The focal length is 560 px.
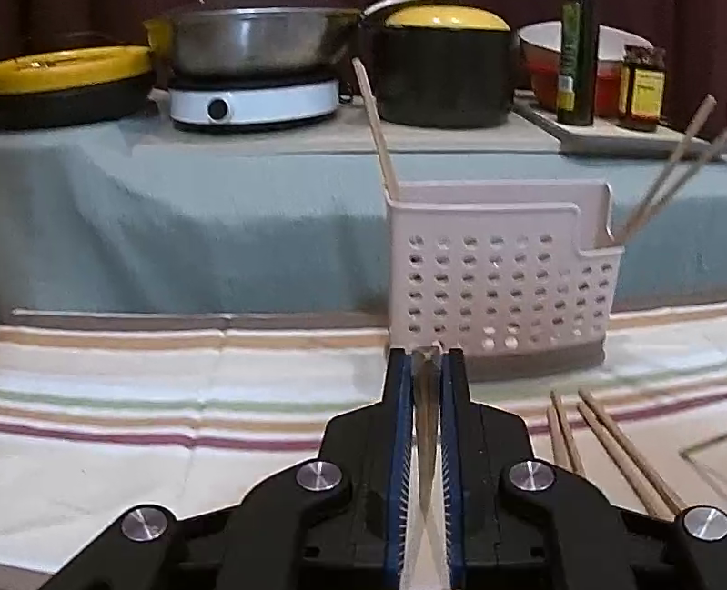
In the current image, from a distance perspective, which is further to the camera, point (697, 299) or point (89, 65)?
point (89, 65)

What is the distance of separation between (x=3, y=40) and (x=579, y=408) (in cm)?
121.7

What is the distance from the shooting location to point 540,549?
0.222 feet

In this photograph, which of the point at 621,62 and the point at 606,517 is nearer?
the point at 606,517

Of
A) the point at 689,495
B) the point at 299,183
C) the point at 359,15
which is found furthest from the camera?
the point at 359,15

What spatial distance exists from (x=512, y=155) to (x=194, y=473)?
1.785 feet

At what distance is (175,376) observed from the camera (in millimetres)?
444

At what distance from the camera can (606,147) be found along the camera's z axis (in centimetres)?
67.6

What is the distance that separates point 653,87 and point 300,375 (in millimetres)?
637

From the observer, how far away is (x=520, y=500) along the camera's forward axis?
7.3 centimetres

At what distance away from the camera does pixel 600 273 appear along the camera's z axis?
16.04 inches

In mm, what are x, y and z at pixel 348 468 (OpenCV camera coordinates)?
(-3, 27, 84)

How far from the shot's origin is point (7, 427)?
36.7 cm

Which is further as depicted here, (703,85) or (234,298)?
(703,85)

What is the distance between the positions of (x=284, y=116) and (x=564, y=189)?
40.9 cm

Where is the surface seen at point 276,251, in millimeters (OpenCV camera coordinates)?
(-100, -48, 632)

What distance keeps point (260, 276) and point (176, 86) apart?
29.9 cm

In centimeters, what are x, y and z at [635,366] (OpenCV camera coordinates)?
(23.0, 6.6, 43.7)

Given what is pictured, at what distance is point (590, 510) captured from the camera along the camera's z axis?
6.8 cm

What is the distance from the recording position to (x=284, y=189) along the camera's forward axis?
638 mm

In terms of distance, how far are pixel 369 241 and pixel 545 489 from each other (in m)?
0.57

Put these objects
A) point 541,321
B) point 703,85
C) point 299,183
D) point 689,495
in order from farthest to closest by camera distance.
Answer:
point 703,85
point 299,183
point 541,321
point 689,495

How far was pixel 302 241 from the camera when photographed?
2.067 ft
